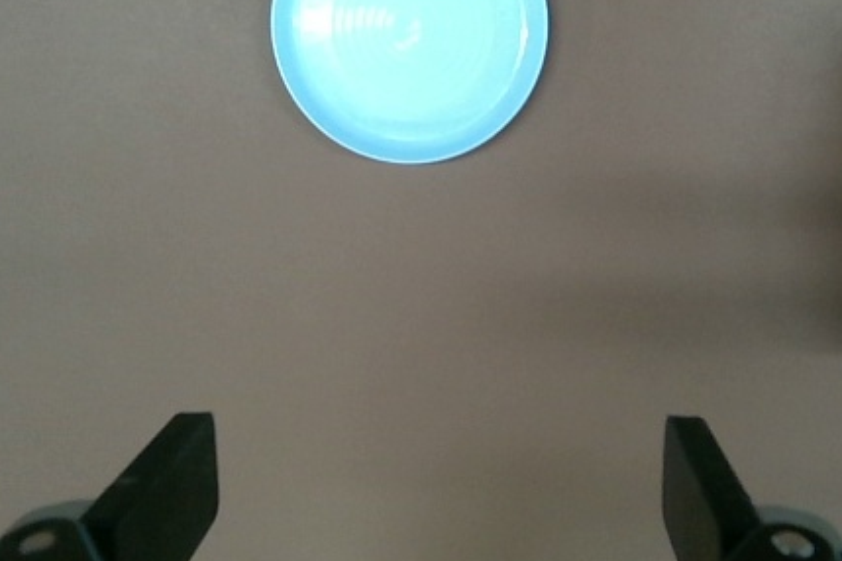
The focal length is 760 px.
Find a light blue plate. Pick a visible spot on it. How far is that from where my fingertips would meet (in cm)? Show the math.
Where the fingertips would meet: pixel (439, 458), depth ≈ 16.4 cm
Light blue plate: pixel (409, 0), depth ≈ 51.7 cm
Ahead = object depth - fingertip depth = 51.7 - 16.4 = 35.3 cm
Right of the fingertips ≈ -4.3 cm
Down from the fingertips ≈ -17.8 cm
Straight-line distance = √(ahead² + right² + down²) = √(35.3² + (-4.3)² + (-17.8)²) = 39.8 cm
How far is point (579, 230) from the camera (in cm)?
54.5
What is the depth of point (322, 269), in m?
0.54
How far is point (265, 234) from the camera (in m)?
0.54
